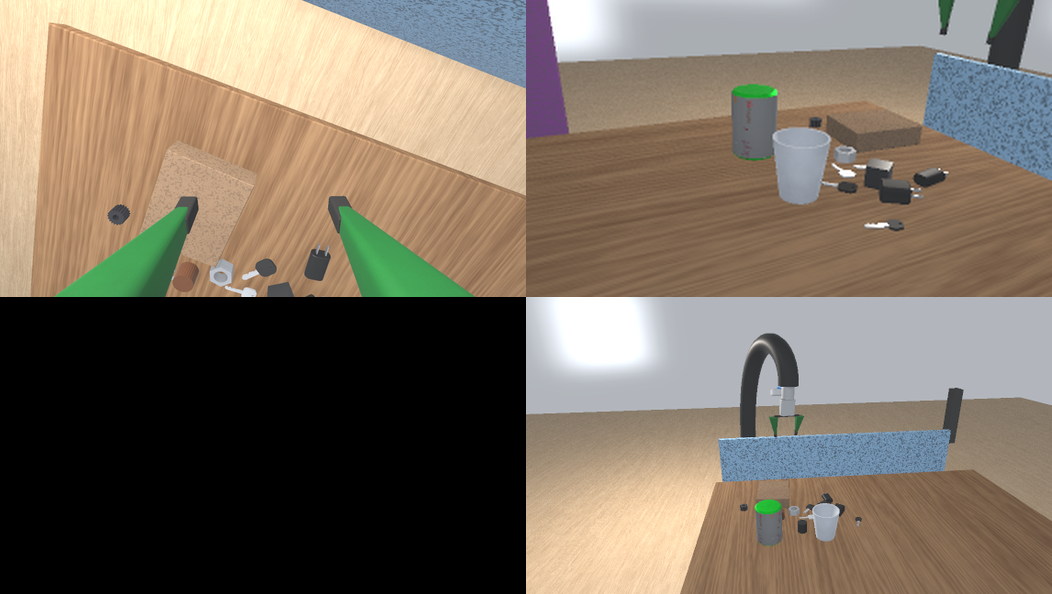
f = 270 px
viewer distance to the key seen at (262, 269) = 0.41 metres
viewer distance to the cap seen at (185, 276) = 0.39 metres
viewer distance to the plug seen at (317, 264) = 0.38 metres
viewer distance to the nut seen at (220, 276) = 0.42 metres
